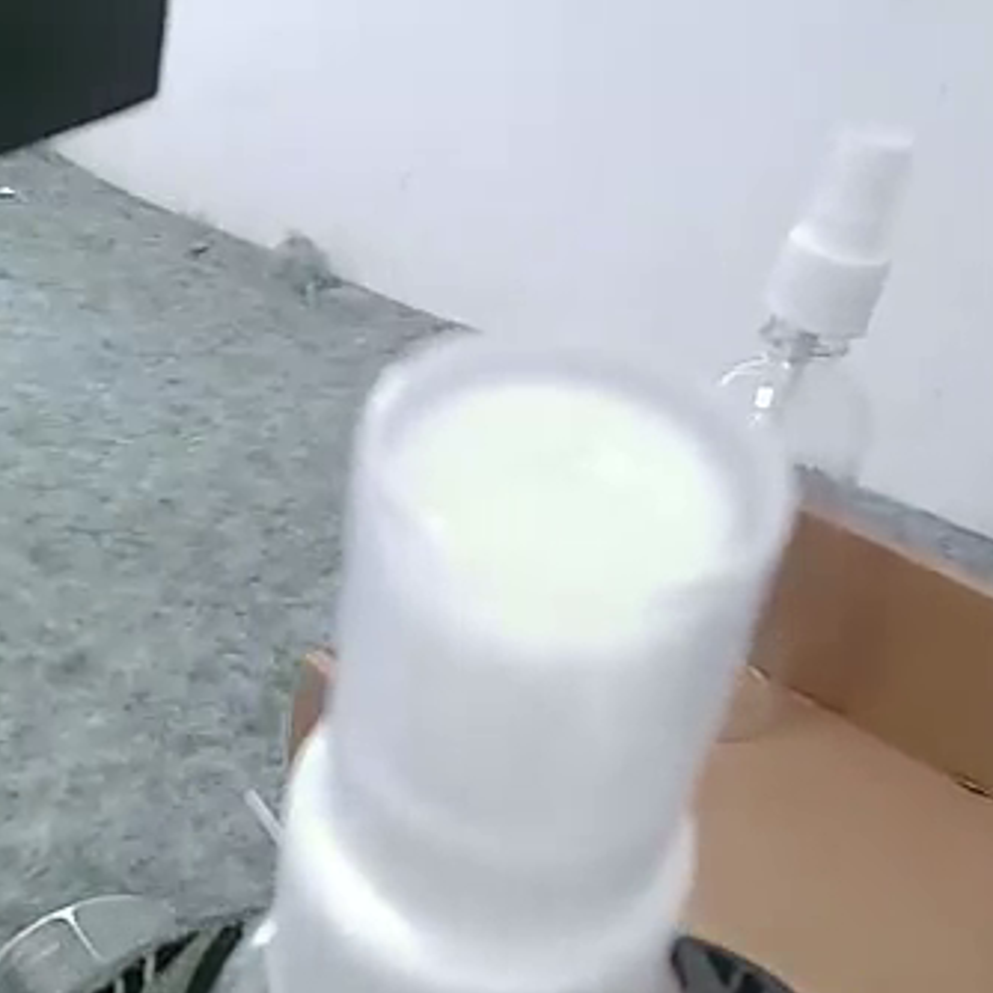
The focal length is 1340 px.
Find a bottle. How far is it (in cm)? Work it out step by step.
Pixel: (801, 393)
Opposite edges: (790, 460), (834, 148)
Size in the image = √((834 − 790)² + (460 − 148)²) = 315 px
Physical size ≈ 6.7 cm
Depth = focal length × physical size ÷ size in the image = 1340 × 6.7 ÷ 315 = 28.5 cm
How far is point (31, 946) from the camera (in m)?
0.265
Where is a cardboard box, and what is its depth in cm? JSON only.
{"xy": [979, 825], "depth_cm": 33.7}
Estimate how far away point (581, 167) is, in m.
0.508
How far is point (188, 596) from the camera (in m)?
0.380
